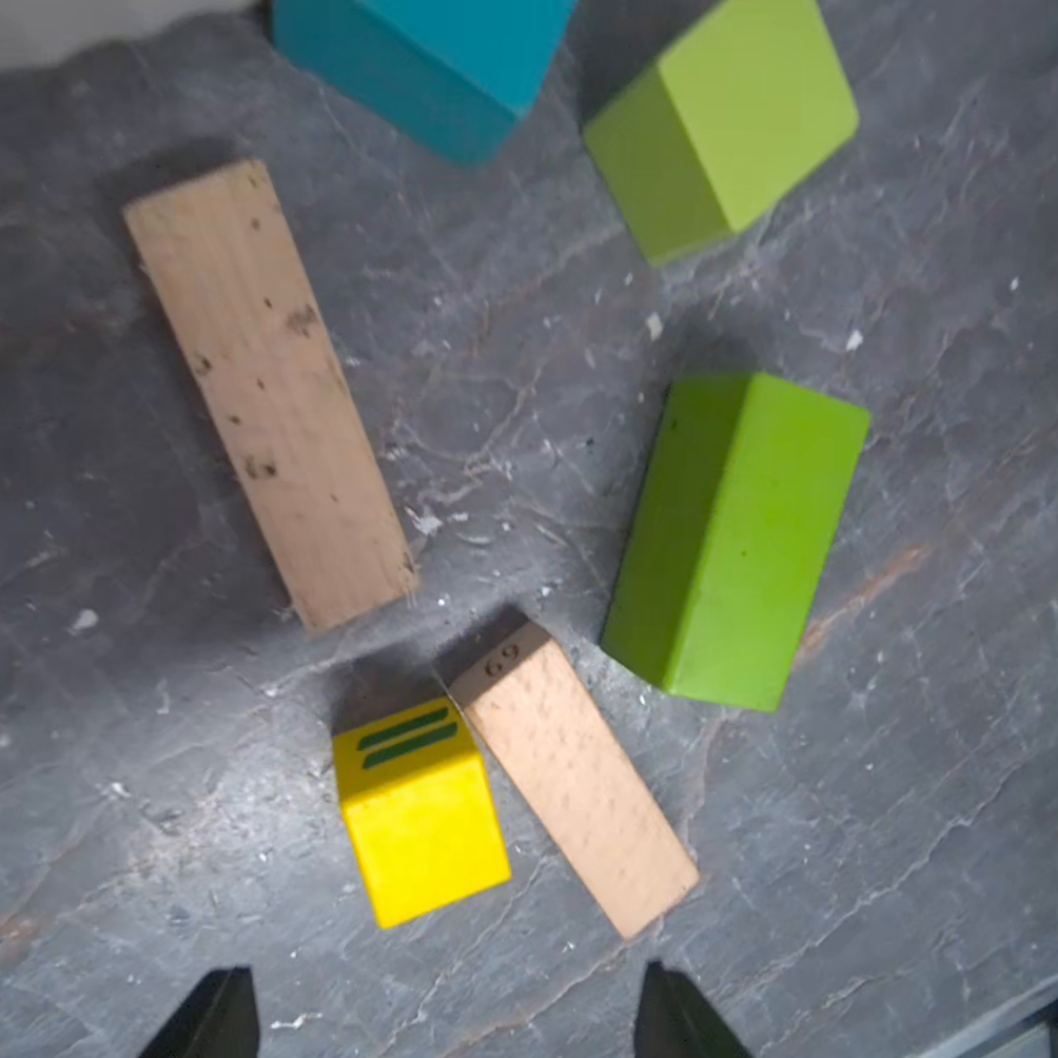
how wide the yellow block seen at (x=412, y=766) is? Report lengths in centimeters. 2.8 cm
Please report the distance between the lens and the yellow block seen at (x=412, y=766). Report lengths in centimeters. 13.5 cm
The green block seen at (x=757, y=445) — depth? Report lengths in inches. 5.2 in
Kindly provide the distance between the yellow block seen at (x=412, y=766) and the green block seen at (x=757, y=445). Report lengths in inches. 3.4 in
